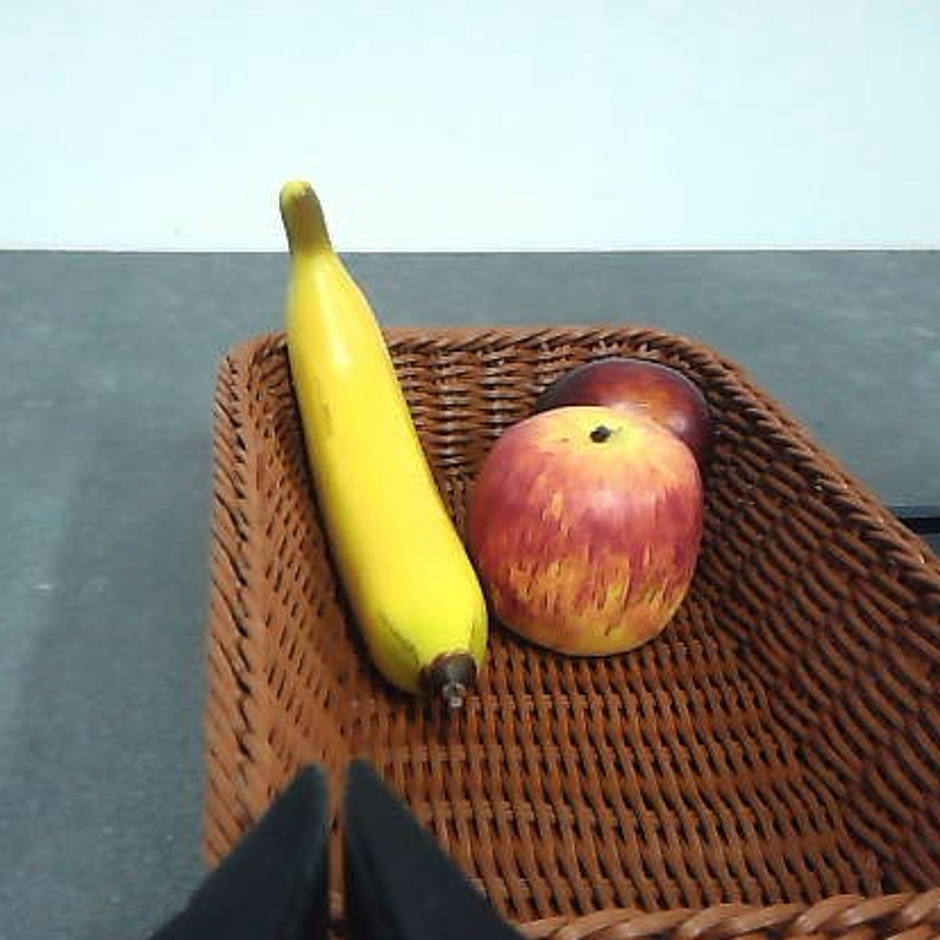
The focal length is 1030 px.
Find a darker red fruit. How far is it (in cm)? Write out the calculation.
Pixel: (636, 393)
Edges: (565, 375), (709, 424)
Size in the image = √((709 − 565)² + (424 − 375)²) = 152 px
Real size ≈ 5.2 cm
Depth = focal length × real size / size in the image = 1030 × 5.2 / 152 = 35.2 cm
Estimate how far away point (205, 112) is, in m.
0.694
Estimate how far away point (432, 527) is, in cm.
30.6
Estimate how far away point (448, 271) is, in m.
0.710
